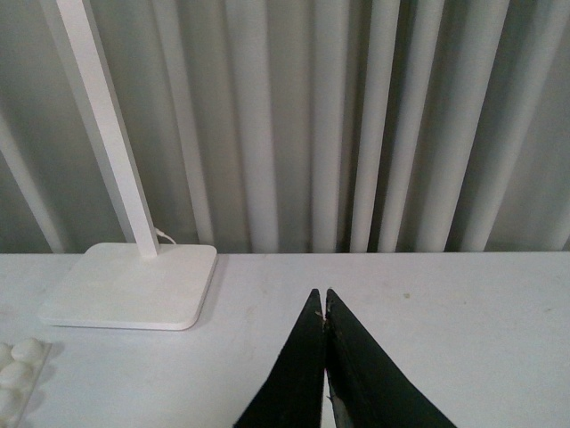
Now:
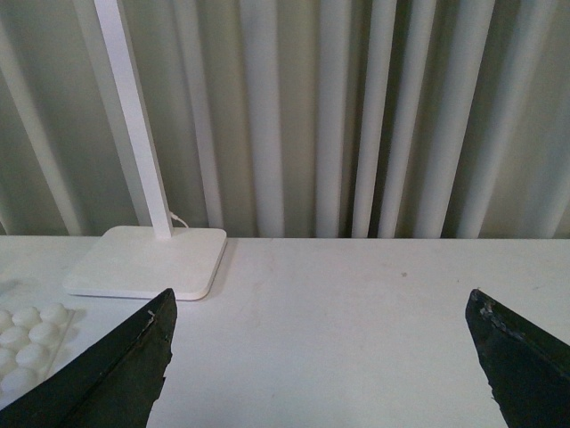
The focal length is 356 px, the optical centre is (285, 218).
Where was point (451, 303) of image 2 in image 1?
[459, 329]
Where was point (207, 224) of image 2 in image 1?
[197, 236]
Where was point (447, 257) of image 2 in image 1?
[452, 273]
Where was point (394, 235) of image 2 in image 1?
[395, 248]
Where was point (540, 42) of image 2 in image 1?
[558, 43]
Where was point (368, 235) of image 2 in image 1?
[368, 249]
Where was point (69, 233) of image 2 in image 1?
[50, 248]
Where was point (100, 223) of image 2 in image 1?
[82, 237]
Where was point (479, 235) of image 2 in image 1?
[485, 248]
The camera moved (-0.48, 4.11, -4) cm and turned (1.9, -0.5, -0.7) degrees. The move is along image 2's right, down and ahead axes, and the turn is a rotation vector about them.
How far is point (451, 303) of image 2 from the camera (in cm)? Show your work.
Match in image 1: (459, 329)
Lens distortion: small
Corrected for the turn = (459, 329) rotated by (-1.9, 0.5, 0.7) degrees = (463, 345)
Disparity in y = 345 − 303 = 42 px
Pixels from centre = 345 − 218 = 127 px
Depth = (focal length × move down − pixels from centre × move ahead) / disparity = (356 × 4.11 − 127 × (-4)) / 42 = (1463.16 − (-508)) / 42 = 1971.16 / 42 = 46.9 cm
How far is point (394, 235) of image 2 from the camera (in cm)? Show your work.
Match in image 1: (395, 248)
Lens distortion: small
Corrected for the turn = (395, 248) rotated by (-1.9, 0.5, 0.7) degrees = (398, 261)
Disparity in y = 261 − 235 = 26 px
Pixels from centre = 261 − 218 = 43 px
Depth = (focal length × move down − pixels from centre × move ahead) / disparity = (356 × 4.11 − 43 × (-4)) / 26 = (1463.16 − (-172)) / 26 = 1635.16 / 26 = 62.9 cm
